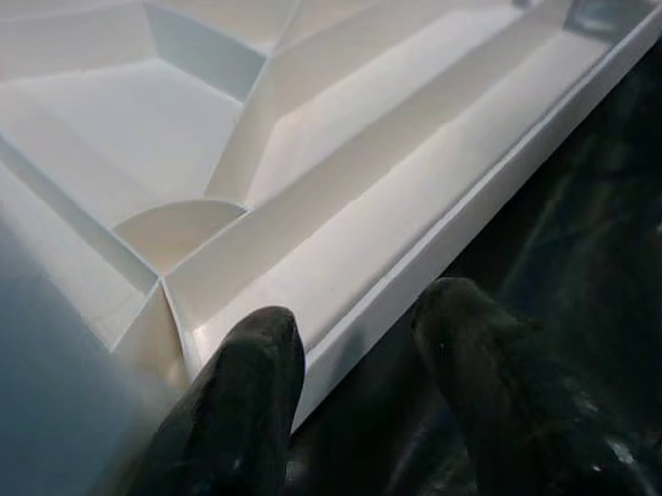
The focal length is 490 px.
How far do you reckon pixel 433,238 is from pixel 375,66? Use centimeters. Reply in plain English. Estimated: 11.3 cm.
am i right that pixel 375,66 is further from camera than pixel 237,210 yes
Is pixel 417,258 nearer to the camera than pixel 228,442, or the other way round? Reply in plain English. Going with pixel 228,442.
